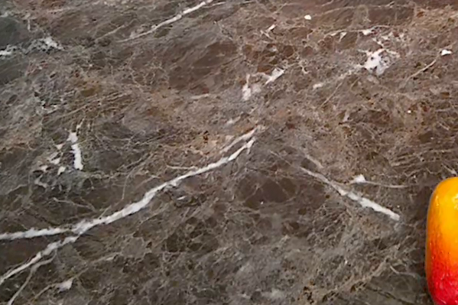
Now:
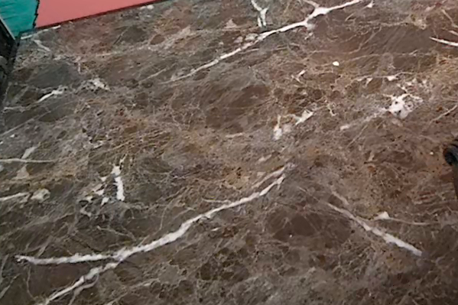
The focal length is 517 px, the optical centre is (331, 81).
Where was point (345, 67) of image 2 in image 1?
[318, 21]
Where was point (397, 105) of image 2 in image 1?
[373, 61]
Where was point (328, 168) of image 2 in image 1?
[301, 130]
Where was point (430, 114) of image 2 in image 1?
[408, 70]
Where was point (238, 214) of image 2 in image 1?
[205, 181]
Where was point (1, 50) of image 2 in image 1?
out of view
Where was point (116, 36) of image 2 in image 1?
out of view
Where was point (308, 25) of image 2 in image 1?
out of view
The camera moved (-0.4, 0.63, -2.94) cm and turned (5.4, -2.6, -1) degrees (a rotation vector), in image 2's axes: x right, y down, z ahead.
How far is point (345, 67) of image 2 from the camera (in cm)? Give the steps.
Match in image 1: (318, 21)
Lens distortion: small
Without the rotation = (318, 21) rotated by (-5.4, 2.6, 1) degrees = (342, 70)
Parallax in x = 342 - 345 = -3 px, too small to triangulate
Estimated depth ~ 53.1 cm
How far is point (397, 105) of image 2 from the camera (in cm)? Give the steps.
Match in image 1: (373, 61)
Lens distortion: small
Without the rotation = (373, 61) rotated by (-5.4, 2.6, 1) degrees = (397, 111)
Parallax in y = 111 - 105 = 6 px, too small to triangulate
Estimated depth ~ 48.8 cm
